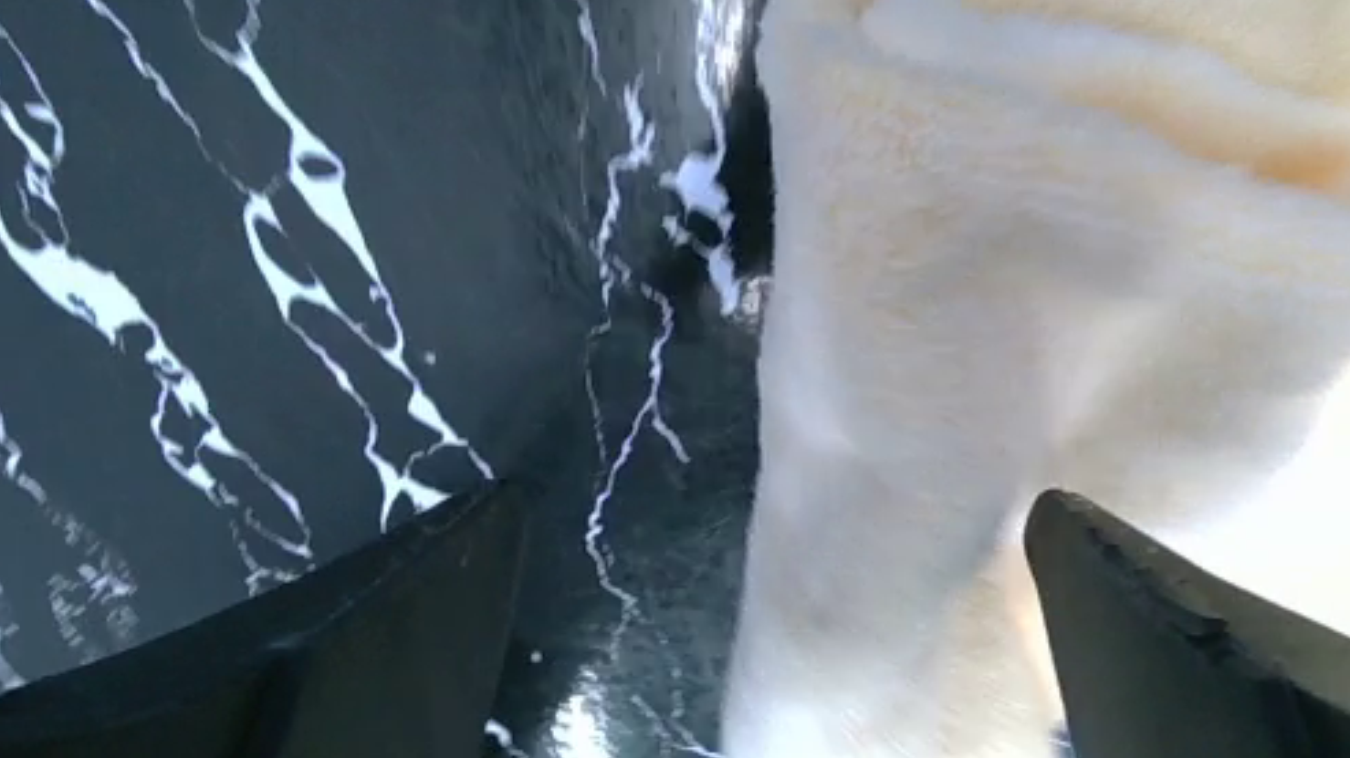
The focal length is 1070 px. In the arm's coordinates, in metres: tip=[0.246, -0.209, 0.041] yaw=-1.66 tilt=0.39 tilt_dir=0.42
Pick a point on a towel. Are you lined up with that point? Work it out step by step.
Towel: at (1239, 231)
Where the gripper would land: (801, 447)
Gap right in the image ≈ 0.056 m
Gap up in the image ≈ 0.040 m
Image right, in the arm's axes = (cos(yaw), sin(yaw)) = (cos(-1.66), sin(-1.66)) = (-0.089, -0.996)
Image up, in the arm's axes = (-sin(yaw), cos(yaw)) = (0.996, -0.089)
Move = gap right × image right + gap up × image up = 0.056 × (-0.089, -0.996) + 0.040 × (0.996, -0.089) = (0.035, -0.059) m
New position = tip + move = (0.246, -0.209) + (0.035, -0.059) = (0.281, -0.268) m
Length of the move = √(0.035² + (-0.059)²) = 0.069 m
Lined up (within 0.02 m)? 0.069 ≥ 0.02, so no
